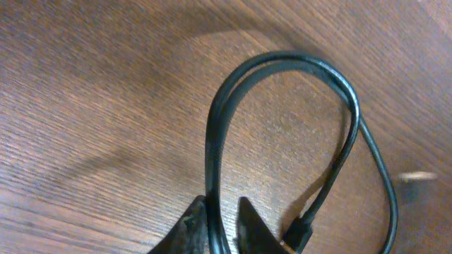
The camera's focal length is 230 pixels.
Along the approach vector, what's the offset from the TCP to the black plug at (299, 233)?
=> 4.7 cm
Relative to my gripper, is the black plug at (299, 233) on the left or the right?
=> Right
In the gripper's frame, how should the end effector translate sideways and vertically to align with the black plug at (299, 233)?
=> Right by 5.4 cm, down by 7.2 cm
